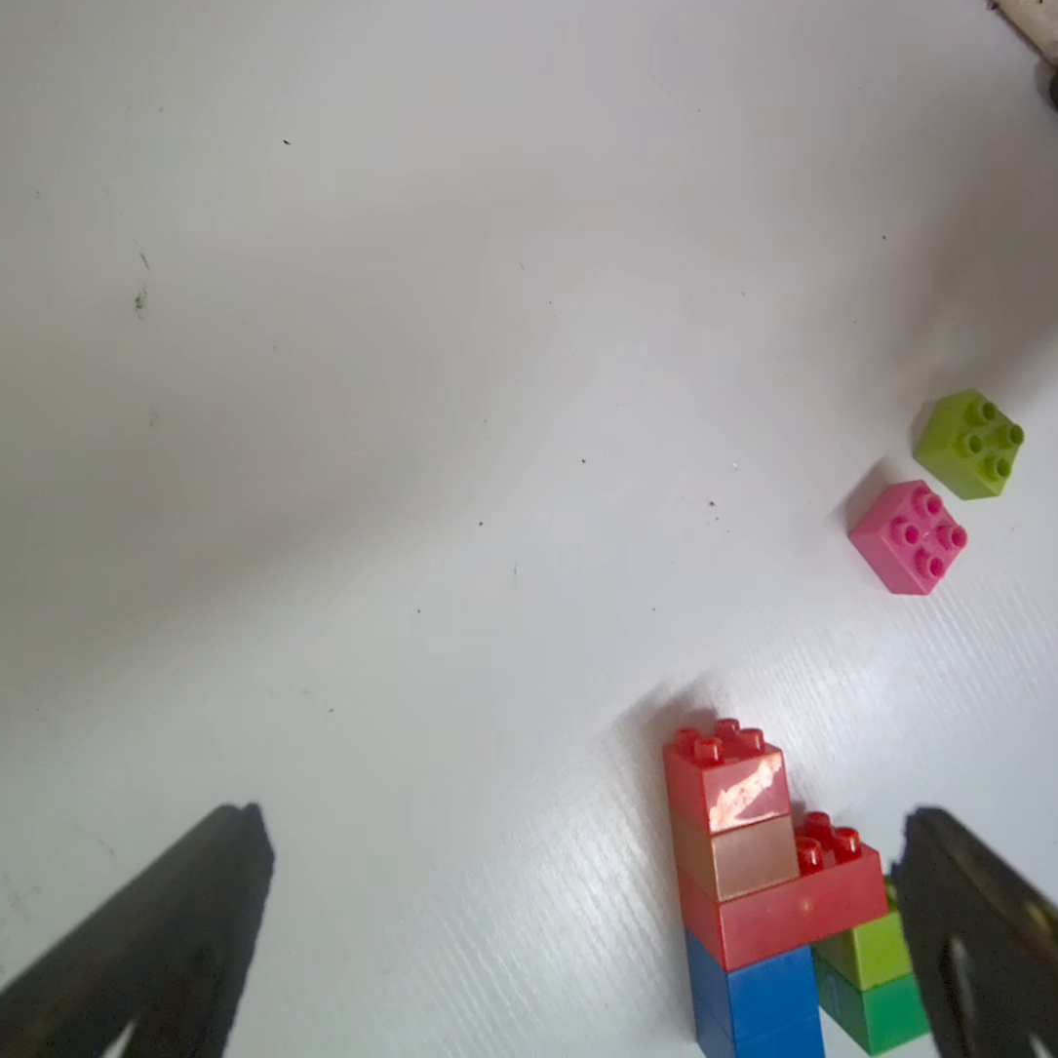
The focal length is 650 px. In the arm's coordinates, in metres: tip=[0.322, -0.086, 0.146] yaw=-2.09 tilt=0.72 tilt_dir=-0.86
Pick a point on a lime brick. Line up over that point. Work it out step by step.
Lime brick: pixel (971, 438)
Going straight down, the gripper lands at: (469, 710)
Error right in the picture ≈ 0.199 m
Error up in the picture ≈ 0.095 m
Picture right, in the arm's axes = (cos(yaw), sin(yaw)) = (cos(-2.09), sin(-2.09)) = (-0.496, -0.868)
Picture up, in the arm's axes = (-sin(yaw), cos(yaw)) = (0.868, -0.496)
Move = error right * picture right + error up * picture up = 0.199 * (-0.496, -0.868) + 0.095 * (0.868, -0.496) = (-0.016, -0.220) m
Goal = tip + move = (0.322, -0.086) + (-0.016, -0.220) = (0.306, -0.306) m
Length of the move = sqrt((-0.016)^2 + (-0.220)^2) = 0.221 m
Lined up before the move (within 0.02 m)? 0.221 >= 0.02, so no
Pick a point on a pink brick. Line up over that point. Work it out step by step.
Pink brick: pixel (907, 535)
Going straight down, the gripper lands at: (469, 710)
Error right in the picture ≈ 0.167 m
Error up in the picture ≈ 0.058 m
Picture right, in the arm's axes = (cos(yaw), sin(yaw)) = (cos(-2.09), sin(-2.09)) = (-0.496, -0.868)
Picture up, in the arm's axes = (-sin(yaw), cos(yaw)) = (0.868, -0.496)
Move = error right * picture right + error up * picture up = 0.167 * (-0.496, -0.868) + 0.058 * (0.868, -0.496) = (-0.032, -0.174) m
Goal = tip + move = (0.322, -0.086) + (-0.032, -0.174) = (0.290, -0.260) m
Length of the move = sqrt((-0.032)^2 + (-0.174)^2) = 0.177 m
Lined up before the move (within 0.02 m)? 0.177 >= 0.02, so no
